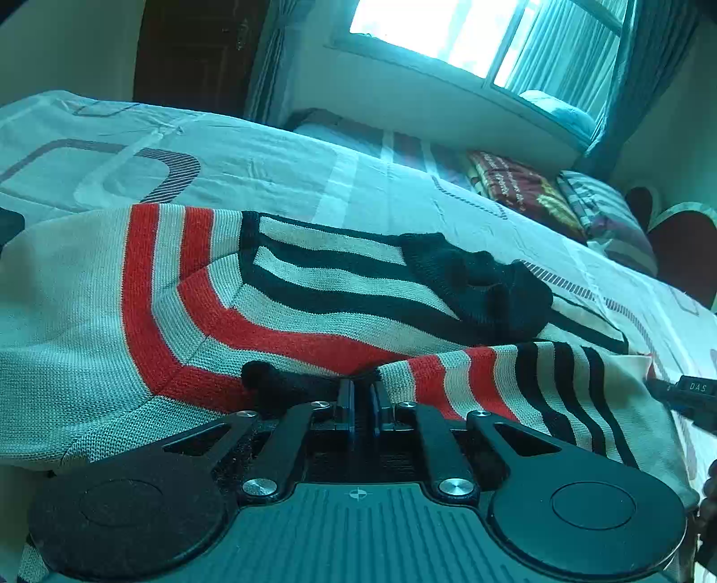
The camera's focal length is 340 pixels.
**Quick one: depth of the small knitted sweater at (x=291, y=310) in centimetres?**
17.1 centimeters.

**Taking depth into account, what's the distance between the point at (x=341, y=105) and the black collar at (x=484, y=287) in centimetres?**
164.5 centimeters.

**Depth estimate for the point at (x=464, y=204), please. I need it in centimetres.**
36.5 centimeters.

